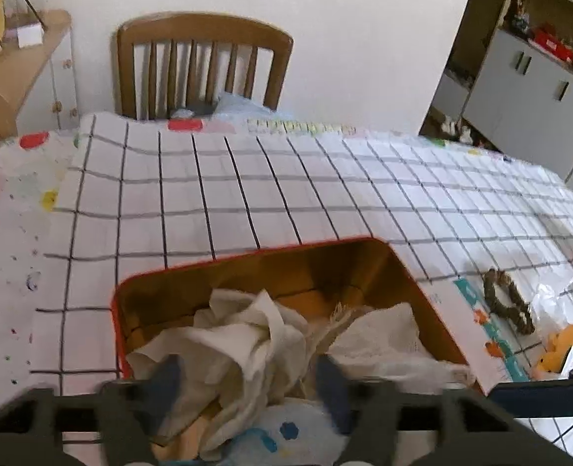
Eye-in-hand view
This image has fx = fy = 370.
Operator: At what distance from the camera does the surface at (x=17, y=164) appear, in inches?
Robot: It's roughly 12.3 inches from the lens.
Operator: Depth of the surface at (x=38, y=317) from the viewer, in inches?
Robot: The depth is 8.3 inches.
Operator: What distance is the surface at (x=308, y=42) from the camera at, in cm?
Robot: The depth is 105.0 centimeters.
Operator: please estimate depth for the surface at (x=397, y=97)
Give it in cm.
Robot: Around 130.8 centimeters.
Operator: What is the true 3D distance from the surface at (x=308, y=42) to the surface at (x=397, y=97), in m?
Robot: Roughly 0.440 meters.
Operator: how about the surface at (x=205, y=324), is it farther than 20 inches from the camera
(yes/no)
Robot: No
